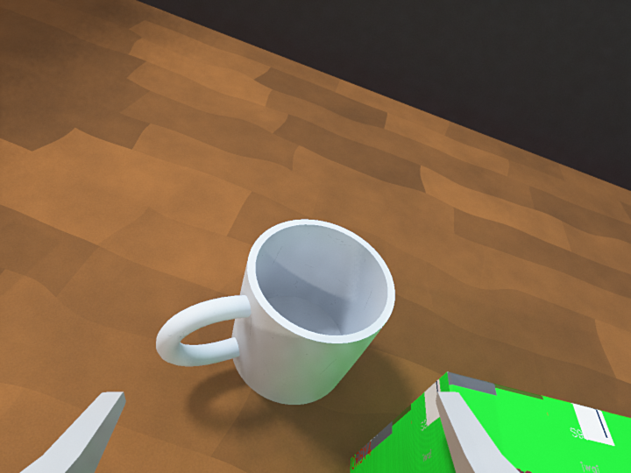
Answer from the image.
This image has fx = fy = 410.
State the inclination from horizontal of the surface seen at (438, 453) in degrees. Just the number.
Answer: 90
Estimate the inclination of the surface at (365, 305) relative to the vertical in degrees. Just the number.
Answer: 1
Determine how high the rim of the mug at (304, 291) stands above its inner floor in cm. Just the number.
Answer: 6
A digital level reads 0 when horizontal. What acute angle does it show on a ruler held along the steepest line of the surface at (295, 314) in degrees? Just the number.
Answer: 0
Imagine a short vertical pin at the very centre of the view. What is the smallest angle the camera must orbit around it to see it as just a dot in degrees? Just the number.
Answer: 46
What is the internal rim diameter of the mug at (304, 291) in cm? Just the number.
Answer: 6
